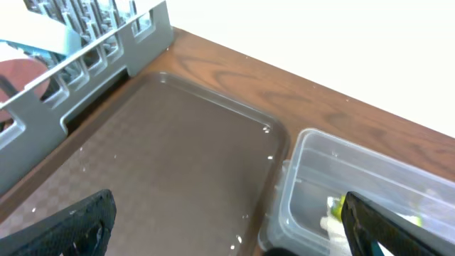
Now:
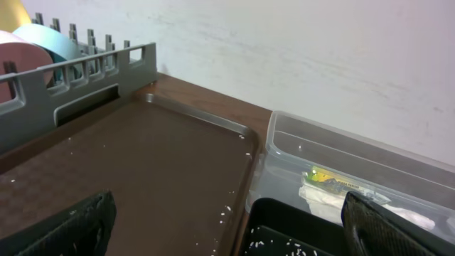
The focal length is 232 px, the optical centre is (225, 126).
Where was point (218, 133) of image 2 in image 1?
[239, 126]
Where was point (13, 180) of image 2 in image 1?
[34, 210]
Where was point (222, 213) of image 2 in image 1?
[233, 245]
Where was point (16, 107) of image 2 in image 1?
[17, 134]
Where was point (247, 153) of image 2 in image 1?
[270, 157]
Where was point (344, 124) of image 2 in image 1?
[402, 105]
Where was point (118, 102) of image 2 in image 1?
[129, 87]
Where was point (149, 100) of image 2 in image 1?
[163, 80]
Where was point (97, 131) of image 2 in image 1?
[107, 136]
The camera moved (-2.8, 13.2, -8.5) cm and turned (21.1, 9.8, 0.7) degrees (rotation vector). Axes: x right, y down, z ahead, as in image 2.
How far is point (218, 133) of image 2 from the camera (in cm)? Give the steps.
Match in image 1: (239, 126)
Lens distortion: small
Corrected for the turn = (239, 126) rotated by (-21.1, -9.8, -0.7) degrees = (199, 216)
Shift in y = 216 - 133 = 83 px
Pixels from centre = 216 - 126 = 90 px
Depth = (focal length × move down - pixels from centre × move ahead) / shift = (232 × 13.2 - 90 × (-8.5)) / 83 = (3062.4 - (-765)) / 83 = 3827.4 / 83 = 46.1 cm
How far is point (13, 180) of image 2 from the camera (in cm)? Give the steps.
Match in image 1: (34, 210)
Lens distortion: small
Corrected for the turn = (34, 210) rotated by (-21.1, -9.8, -0.7) degrees = (-117, 369)
Shift in y = 369 - 180 = 189 px
Pixels from centre = 369 - 126 = 243 px
Depth = (focal length × move down - pixels from centre × move ahead) / shift = (232 × 13.2 - 243 × (-8.5)) / 189 = (3062.4 - (-2065.5)) / 189 = 5127.9 / 189 = 27.1 cm
